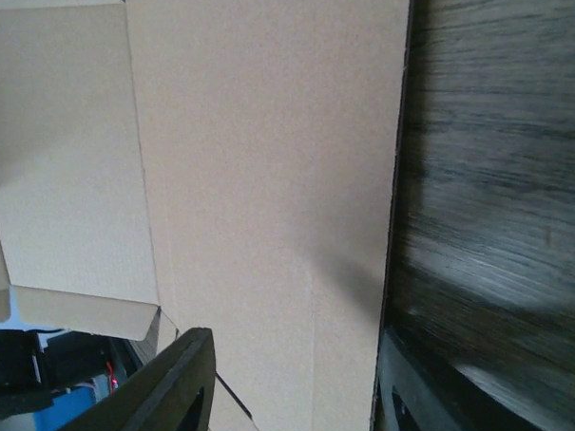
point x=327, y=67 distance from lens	3.8 inches
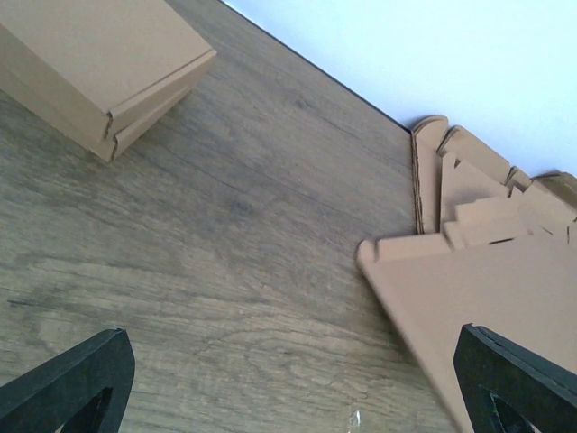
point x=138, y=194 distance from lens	11.7 inches
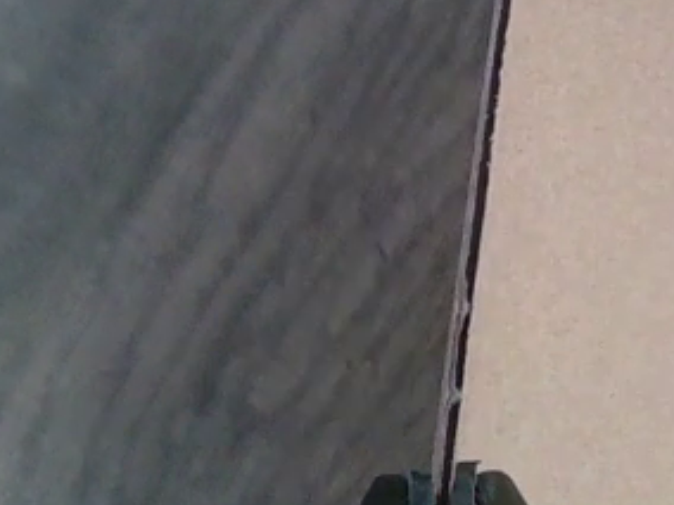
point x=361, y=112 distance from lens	8.5 inches
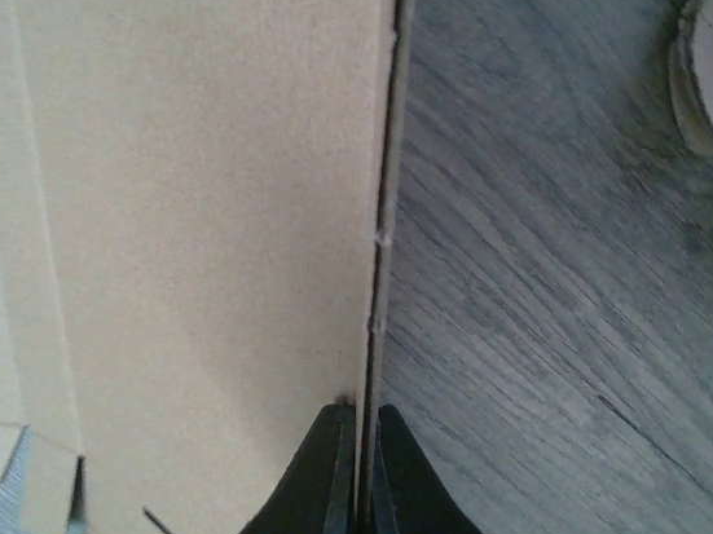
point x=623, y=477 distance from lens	8.8 inches
